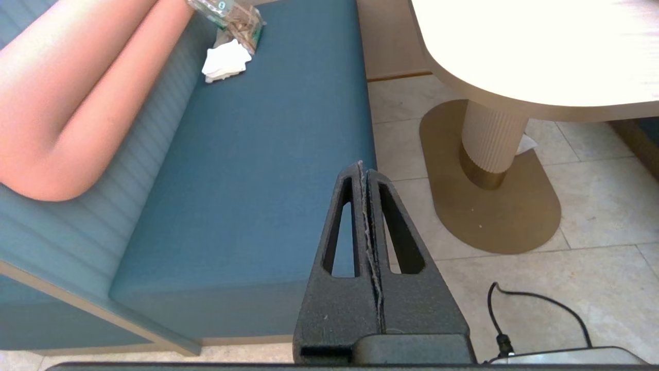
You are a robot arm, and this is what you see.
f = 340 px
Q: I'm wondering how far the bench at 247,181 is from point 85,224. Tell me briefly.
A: Around 29.4 cm, point to point.
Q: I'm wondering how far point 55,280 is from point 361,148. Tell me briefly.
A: Around 57.7 cm, point to point.
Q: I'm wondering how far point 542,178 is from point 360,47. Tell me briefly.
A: Around 75.9 cm, point to point.
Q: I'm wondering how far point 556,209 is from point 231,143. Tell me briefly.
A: Around 101.1 cm, point to point.
